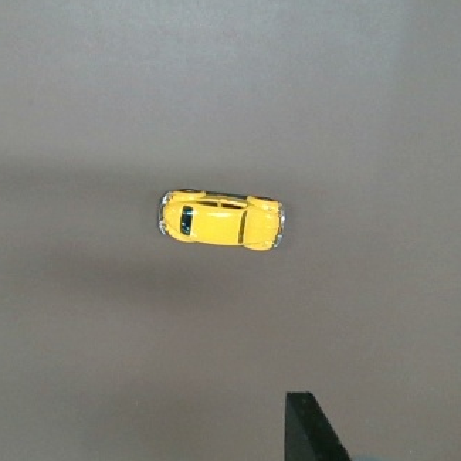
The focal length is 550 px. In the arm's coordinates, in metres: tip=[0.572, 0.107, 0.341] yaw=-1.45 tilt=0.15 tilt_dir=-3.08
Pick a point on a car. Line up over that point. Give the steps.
Car: pixel (221, 219)
Going straight down, the gripper lands at: (151, 173)
Gap right in the picture ≈ 0.061 m
Gap up in the picture ≈ -0.035 m
Picture right, in the arm's axes = (cos(yaw), sin(yaw)) = (cos(-1.45), sin(-1.45)) = (0.121, -0.993)
Picture up, in the arm's axes = (-sin(yaw), cos(yaw)) = (0.993, 0.121)
Move = gap right × picture right + gap up × picture up = 0.061 × (0.121, -0.993) + (-0.035) × (0.993, 0.121) = (-0.027, -0.065) m
New position = tip + move = (0.572, 0.107) + (-0.027, -0.065) = (0.545, 0.042) m
Length of the move = √((-0.027)² + (-0.065)²) = 0.070 m
Lined up already (within 0.02 m)? 0.070 ≥ 0.02, so no
